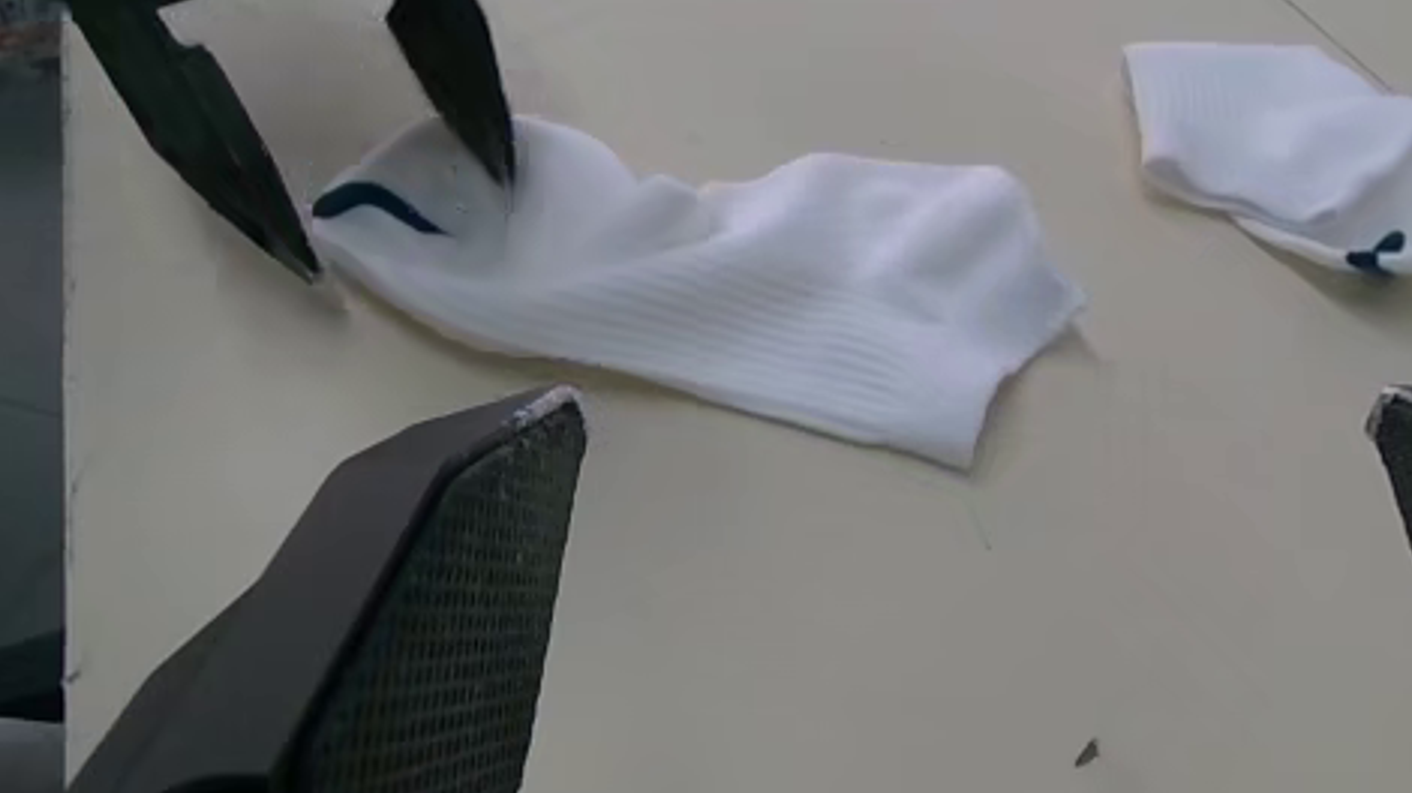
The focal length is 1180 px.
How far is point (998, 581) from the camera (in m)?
0.239
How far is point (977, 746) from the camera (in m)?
0.212
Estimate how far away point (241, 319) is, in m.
0.259
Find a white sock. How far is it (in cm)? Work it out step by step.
Location: (845, 295)
Endpoints: (361, 163), (1052, 336)
Apparent span = √((1052 − 361)² + (336 − 163)²) = 712 px
Real span ≈ 17.8 cm
Distance = focal length × real span / apparent span = 1180 × 17.8 / 712 = 29.5 cm
